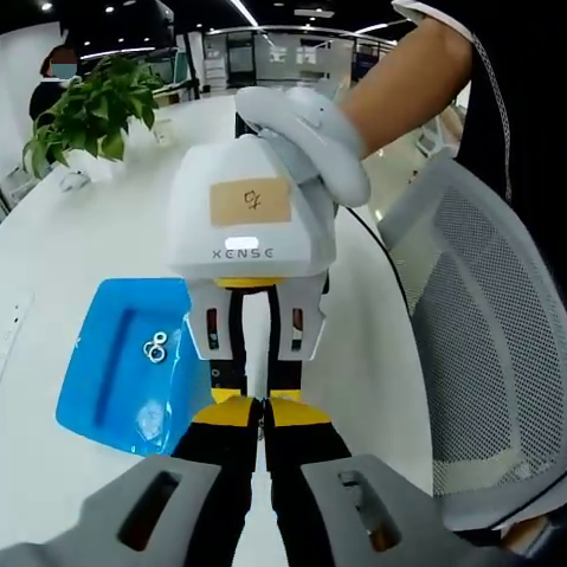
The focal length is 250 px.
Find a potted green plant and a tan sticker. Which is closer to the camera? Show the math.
Potted green plant: pixel (90, 117), depth ≈ 35.9 cm
Tan sticker: pixel (243, 201), depth ≈ 7.7 cm
Comparison: 7.7 < 35.9
Closer: tan sticker
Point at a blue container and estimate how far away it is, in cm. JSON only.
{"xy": [134, 405], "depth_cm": 20.4}
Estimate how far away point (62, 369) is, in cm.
22.5
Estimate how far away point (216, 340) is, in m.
0.15
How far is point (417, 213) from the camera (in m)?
0.30
